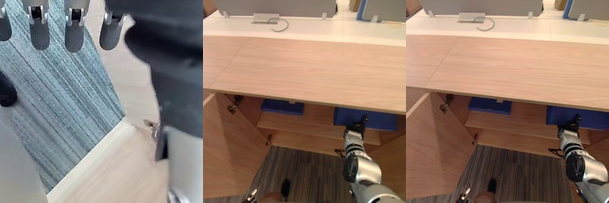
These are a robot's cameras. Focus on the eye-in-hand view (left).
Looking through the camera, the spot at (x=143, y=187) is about 0.713 metres away.
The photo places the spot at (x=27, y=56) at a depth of 0.567 metres.
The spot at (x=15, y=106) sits 0.573 metres from the camera.
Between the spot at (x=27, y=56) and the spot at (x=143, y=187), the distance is 0.496 metres.
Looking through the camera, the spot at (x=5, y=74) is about 0.548 metres away.
